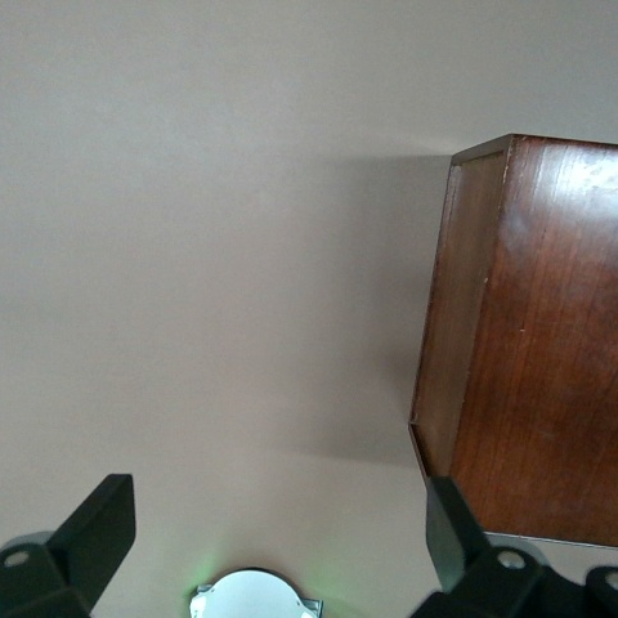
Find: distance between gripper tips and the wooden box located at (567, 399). 34.0 cm
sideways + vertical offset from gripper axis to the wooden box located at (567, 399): right by 22.5 cm / down by 3.2 cm
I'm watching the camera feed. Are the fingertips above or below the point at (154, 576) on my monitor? above
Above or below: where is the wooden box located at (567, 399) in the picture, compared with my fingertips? above
